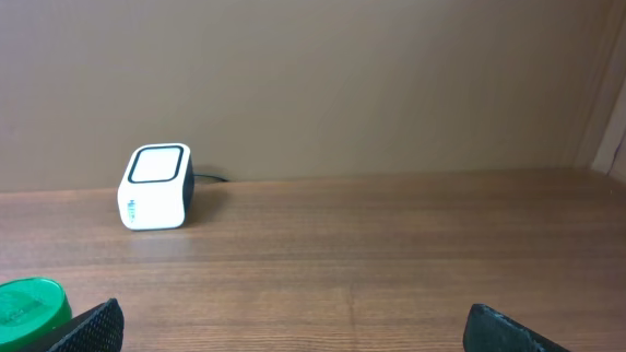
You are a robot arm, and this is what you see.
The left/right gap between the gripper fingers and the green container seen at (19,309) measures 19.6 cm to the left.
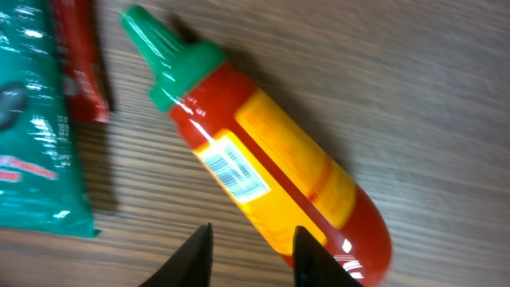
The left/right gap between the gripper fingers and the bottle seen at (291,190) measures 1.7 cm to the right.
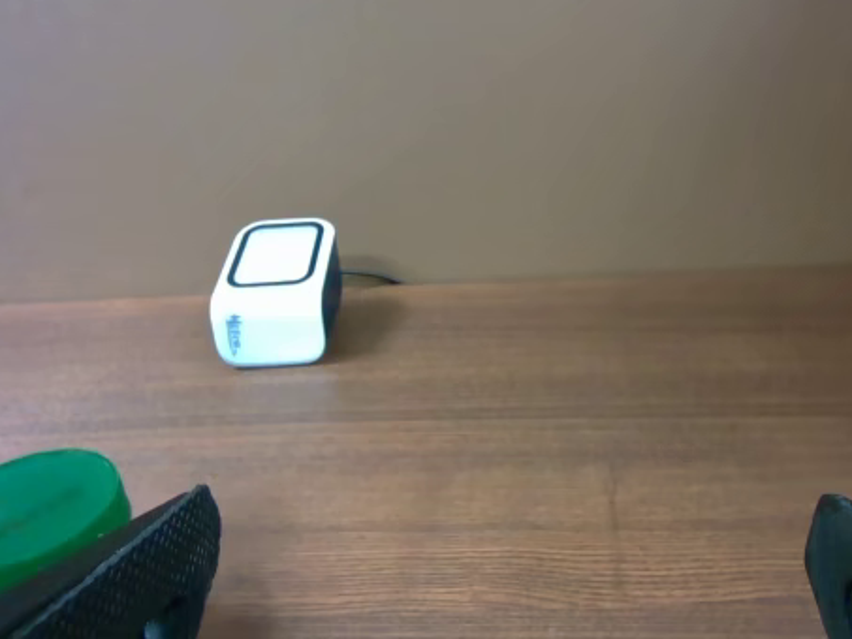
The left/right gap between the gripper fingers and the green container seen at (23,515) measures 19.9 cm to the left.
